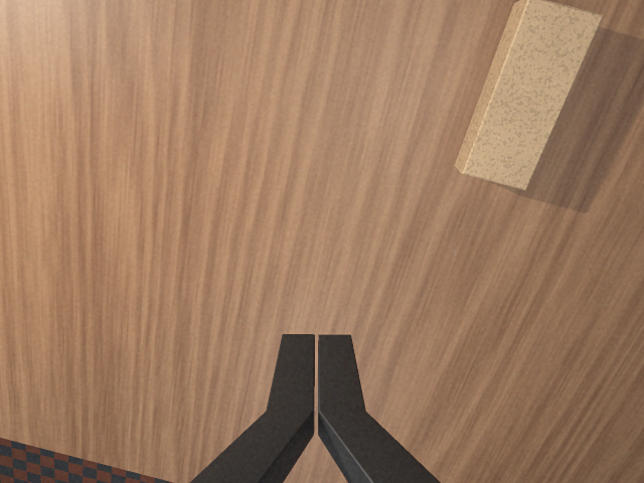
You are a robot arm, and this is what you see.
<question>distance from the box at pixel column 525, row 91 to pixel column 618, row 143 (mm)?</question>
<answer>66</answer>
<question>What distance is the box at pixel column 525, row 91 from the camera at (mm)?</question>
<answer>191</answer>
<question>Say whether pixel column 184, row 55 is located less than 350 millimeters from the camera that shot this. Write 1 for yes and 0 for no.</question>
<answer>1</answer>
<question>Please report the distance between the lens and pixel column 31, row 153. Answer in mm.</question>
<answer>249</answer>
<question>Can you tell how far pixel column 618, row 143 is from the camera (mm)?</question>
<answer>215</answer>
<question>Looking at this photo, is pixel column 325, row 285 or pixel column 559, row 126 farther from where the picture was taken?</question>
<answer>pixel column 325, row 285</answer>
